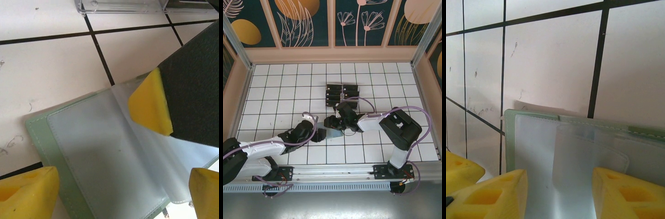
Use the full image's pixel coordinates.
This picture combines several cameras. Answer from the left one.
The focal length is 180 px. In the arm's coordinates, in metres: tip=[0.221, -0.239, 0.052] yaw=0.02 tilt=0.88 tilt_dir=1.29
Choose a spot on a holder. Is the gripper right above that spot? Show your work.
Holder: at (95, 150)
Going straight down, the gripper lands at: (103, 177)
Gap right in the picture ≈ -0.007 m
Gap up in the picture ≈ 0.019 m
Picture right, in the arm's axes = (cos(yaw), sin(yaw)) = (cos(0.02), sin(0.02)) = (1.000, 0.020)
Picture up, in the arm's axes = (-sin(yaw), cos(yaw)) = (-0.020, 1.000)
Move = gap right × picture right + gap up × picture up = -0.007 × (1.000, 0.020) + 0.019 × (-0.020, 1.000) = (-0.007, 0.019) m
Goal = tip + move = (0.221, -0.239) + (-0.007, 0.019) = (0.214, -0.220) m
Length of the move = √((-0.007)² + 0.019²) = 0.02025 m
Lined up (within 0.02 m)? 0.02025 ≥ 0.02, so no
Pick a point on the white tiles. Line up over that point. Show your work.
White tiles: at (45, 68)
Going straight down, the gripper lands at: (103, 177)
Gap right in the picture ≈ -0.051 m
Gap up in the picture ≈ 0.082 m
Picture right, in the arm's axes = (cos(yaw), sin(yaw)) = (cos(0.02), sin(0.02)) = (1.000, 0.020)
Picture up, in the arm's axes = (-sin(yaw), cos(yaw)) = (-0.020, 1.000)
Move = gap right × picture right + gap up × picture up = -0.051 × (1.000, 0.020) + 0.082 × (-0.020, 1.000) = (-0.053, 0.081) m
Goal = tip + move = (0.221, -0.239) + (-0.053, 0.081) = (0.168, -0.158) m
Length of the move = √((-0.053)² + 0.081²) = 0.097 m
Already lined up (within 0.02 m)? 0.097 ≥ 0.02, so no
